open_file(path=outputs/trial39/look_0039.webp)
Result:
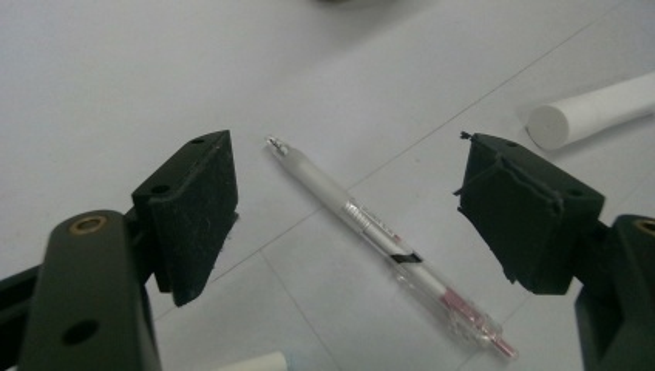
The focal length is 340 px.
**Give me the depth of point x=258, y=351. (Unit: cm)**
13.9 centimetres

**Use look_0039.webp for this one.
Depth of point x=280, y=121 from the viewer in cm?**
18.3 centimetres

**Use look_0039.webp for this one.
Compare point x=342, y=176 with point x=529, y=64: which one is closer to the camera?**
point x=342, y=176

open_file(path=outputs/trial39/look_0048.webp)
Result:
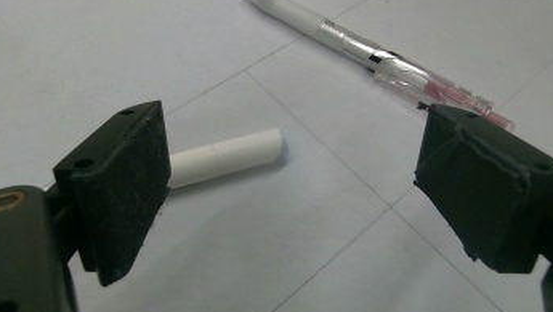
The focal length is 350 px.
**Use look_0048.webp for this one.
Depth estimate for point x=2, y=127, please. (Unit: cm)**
15.1 centimetres

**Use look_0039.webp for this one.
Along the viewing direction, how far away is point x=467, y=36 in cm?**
22.0 centimetres

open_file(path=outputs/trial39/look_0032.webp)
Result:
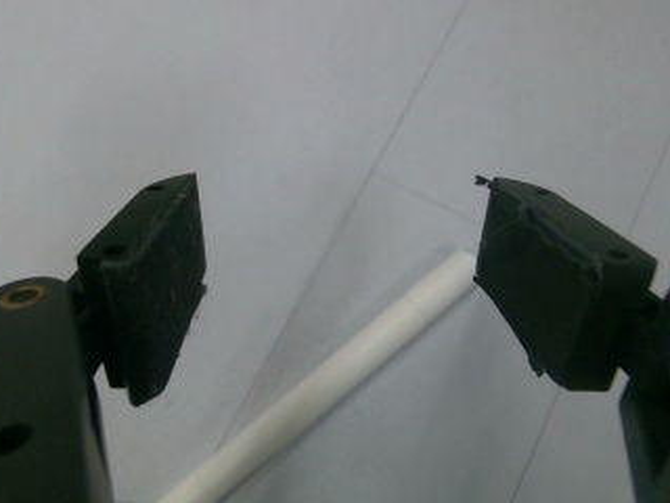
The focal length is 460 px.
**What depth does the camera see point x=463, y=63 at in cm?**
18.4 centimetres

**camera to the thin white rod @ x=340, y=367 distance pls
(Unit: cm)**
16.0 centimetres

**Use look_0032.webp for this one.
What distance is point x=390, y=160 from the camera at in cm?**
17.7 centimetres

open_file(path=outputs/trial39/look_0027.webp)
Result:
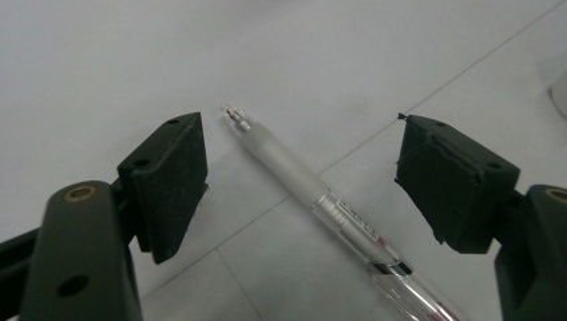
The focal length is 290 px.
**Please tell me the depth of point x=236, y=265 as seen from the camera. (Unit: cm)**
11.3 centimetres

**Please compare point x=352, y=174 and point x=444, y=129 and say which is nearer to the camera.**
point x=444, y=129

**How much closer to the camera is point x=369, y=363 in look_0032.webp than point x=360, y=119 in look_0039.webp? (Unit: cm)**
3.1 centimetres

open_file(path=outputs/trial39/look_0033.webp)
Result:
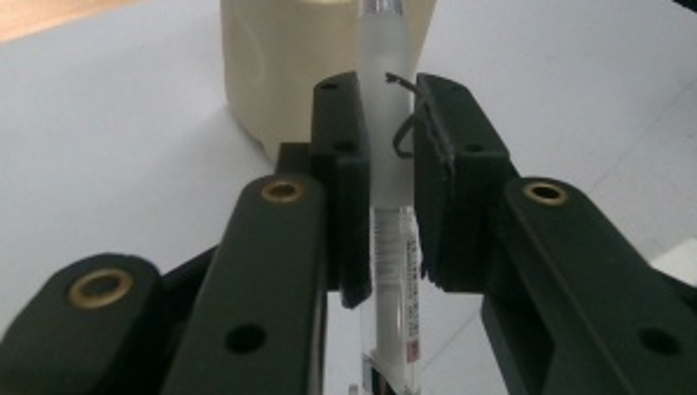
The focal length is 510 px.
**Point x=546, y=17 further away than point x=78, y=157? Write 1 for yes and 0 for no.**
1

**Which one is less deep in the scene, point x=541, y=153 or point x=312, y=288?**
point x=312, y=288

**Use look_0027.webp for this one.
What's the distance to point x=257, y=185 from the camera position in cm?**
12.0 centimetres

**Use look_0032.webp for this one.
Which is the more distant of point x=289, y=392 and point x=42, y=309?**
point x=289, y=392

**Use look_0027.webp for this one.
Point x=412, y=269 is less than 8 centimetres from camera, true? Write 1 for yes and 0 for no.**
0

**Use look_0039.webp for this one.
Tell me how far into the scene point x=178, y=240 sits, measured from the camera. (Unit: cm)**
7.5 centimetres

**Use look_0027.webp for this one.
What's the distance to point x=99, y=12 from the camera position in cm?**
13.4 centimetres

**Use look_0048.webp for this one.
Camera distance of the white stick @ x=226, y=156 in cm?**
13.4 centimetres

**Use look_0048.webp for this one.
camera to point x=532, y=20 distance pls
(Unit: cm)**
18.8 centimetres

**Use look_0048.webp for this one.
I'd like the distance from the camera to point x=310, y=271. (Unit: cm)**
12.1 centimetres

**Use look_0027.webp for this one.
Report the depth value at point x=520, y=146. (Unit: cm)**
12.8 centimetres

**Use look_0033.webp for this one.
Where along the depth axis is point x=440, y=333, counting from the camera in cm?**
22.7 centimetres

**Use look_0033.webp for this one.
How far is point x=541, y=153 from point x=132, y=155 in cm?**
23.5 centimetres

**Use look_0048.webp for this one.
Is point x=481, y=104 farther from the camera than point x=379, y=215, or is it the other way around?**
point x=481, y=104

